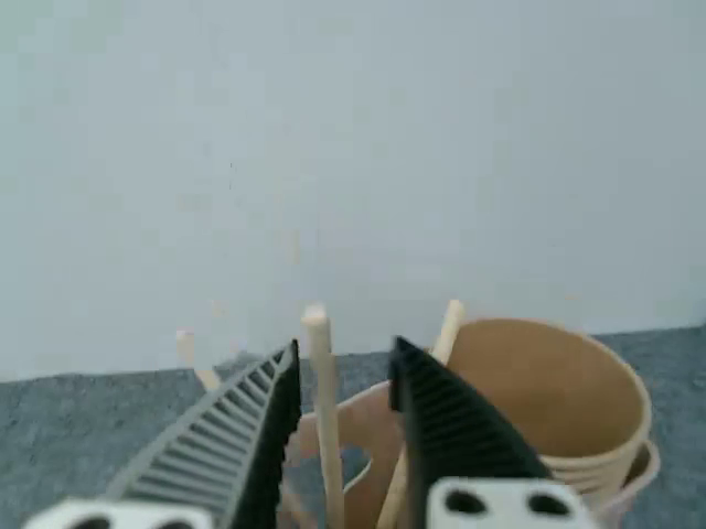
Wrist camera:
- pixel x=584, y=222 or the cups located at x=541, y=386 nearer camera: The cups located at x=541, y=386.
